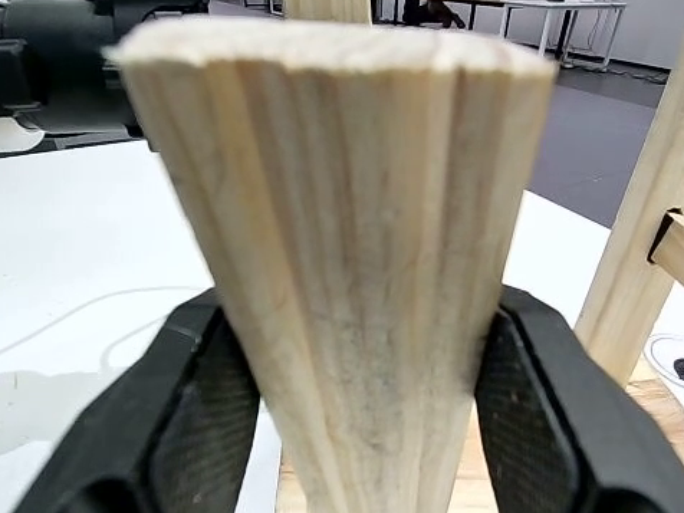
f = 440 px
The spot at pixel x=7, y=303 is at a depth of 36.4 cm.
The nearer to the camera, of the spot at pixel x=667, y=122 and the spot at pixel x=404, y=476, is the spot at pixel x=404, y=476.
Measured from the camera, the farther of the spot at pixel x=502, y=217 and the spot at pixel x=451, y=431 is the spot at pixel x=451, y=431.
